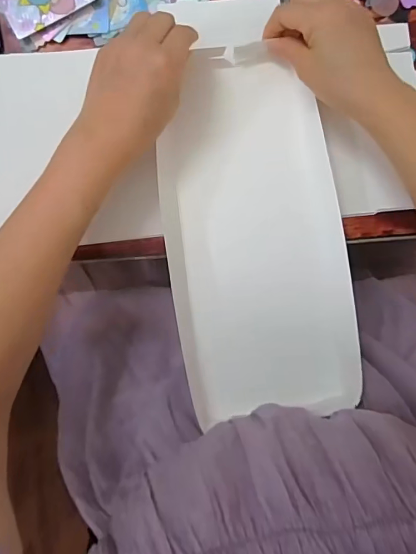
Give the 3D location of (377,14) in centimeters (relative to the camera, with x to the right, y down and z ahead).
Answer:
(17.3, -26.6, 37.3)

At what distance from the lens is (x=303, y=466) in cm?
29.1

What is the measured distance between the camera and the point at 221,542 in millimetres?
248

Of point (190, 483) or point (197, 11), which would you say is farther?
point (197, 11)

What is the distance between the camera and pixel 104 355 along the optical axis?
475mm

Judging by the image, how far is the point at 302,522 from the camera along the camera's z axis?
0.848 ft

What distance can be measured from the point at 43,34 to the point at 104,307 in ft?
0.957

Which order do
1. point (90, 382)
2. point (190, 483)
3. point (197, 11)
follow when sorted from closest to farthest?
point (190, 483), point (197, 11), point (90, 382)

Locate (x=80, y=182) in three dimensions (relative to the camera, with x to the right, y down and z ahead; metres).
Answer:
(-0.094, -0.072, 0.298)

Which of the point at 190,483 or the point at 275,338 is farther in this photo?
the point at 275,338

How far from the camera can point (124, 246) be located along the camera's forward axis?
1.284 feet

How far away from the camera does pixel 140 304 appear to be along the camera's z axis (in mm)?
494

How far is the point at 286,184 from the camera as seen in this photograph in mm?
374

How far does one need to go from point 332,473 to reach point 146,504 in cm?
10.9

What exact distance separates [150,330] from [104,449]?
0.115m

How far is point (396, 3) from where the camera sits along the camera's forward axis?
14.54 inches

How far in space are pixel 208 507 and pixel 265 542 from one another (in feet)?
0.105

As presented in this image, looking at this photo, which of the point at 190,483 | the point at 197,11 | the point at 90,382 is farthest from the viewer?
the point at 90,382

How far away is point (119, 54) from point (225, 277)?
0.703ft

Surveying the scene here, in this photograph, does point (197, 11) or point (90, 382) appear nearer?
point (197, 11)

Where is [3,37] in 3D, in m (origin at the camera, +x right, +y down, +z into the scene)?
(-0.200, -0.231, 0.357)

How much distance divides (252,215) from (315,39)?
16.2 cm

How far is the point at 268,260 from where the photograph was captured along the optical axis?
391mm
